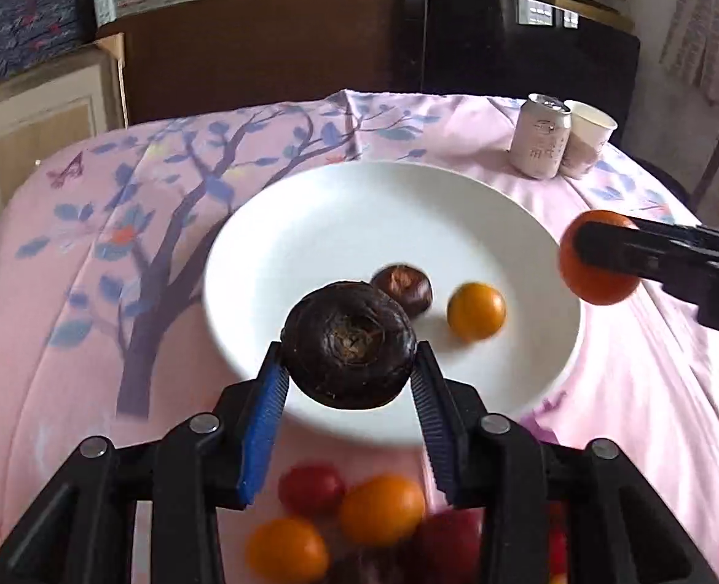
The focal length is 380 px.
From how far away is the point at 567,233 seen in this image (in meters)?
0.150

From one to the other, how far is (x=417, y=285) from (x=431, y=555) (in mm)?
153

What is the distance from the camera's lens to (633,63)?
38.21 inches

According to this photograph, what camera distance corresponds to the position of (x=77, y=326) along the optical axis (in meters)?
0.219

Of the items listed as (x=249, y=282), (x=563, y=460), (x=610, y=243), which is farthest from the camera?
(x=249, y=282)

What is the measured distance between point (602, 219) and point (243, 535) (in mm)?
225

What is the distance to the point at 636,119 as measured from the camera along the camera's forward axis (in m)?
1.126

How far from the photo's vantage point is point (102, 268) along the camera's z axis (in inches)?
10.23

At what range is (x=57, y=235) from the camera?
278mm

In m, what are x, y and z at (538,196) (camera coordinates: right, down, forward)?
(0.195, -0.100, 0.368)

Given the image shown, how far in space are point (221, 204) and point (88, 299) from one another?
148 millimetres

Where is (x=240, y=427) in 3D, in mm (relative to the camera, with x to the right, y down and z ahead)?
(-26, 31, 78)

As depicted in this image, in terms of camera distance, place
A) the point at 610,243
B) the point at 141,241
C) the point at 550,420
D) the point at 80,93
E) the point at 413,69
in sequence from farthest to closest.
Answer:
the point at 413,69, the point at 80,93, the point at 141,241, the point at 550,420, the point at 610,243

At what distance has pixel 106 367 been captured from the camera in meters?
0.203

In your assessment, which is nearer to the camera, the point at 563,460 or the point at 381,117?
the point at 563,460

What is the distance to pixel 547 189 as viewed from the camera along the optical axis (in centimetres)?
37.8

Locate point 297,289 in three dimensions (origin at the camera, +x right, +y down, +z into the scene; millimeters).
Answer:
(-42, -2, 255)

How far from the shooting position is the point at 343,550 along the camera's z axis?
15.2 cm

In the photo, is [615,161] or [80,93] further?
[80,93]

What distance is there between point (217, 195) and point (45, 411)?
244mm

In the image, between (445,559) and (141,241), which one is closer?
(445,559)

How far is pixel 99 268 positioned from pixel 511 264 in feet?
1.095

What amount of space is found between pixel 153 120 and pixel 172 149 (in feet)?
2.222
